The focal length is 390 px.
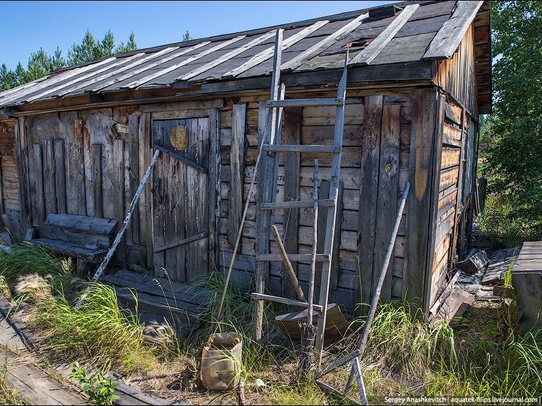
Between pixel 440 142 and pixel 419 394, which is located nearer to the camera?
pixel 419 394

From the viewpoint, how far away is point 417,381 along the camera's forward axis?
11.1 feet

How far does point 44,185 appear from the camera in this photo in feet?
23.2

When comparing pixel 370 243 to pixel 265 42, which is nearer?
pixel 370 243

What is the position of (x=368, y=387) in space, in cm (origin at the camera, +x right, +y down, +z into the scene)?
(79, 150, 322)

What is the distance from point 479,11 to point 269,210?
4741 mm

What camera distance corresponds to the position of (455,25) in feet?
14.7

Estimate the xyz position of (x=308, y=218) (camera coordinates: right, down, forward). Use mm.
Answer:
(423, 180, 4477)

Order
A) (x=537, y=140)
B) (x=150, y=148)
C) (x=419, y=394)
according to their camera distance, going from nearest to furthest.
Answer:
(x=419, y=394) → (x=150, y=148) → (x=537, y=140)

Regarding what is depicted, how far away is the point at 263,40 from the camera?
6.50 m

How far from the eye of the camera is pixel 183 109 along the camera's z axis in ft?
17.5

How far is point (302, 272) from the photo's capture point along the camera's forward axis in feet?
15.0

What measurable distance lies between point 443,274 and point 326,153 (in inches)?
99.9

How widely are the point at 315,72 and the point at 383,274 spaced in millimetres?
2078

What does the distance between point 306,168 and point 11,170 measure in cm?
674

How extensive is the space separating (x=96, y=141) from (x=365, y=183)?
4.45 m

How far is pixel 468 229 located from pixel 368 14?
4768mm

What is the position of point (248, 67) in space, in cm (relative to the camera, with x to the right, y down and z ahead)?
(-27, -163, 473)

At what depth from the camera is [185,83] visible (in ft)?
15.7

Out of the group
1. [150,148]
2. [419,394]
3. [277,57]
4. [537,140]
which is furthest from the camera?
[537,140]

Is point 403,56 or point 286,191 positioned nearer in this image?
point 403,56

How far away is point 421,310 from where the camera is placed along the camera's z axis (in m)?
3.99

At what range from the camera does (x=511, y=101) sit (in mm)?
8484
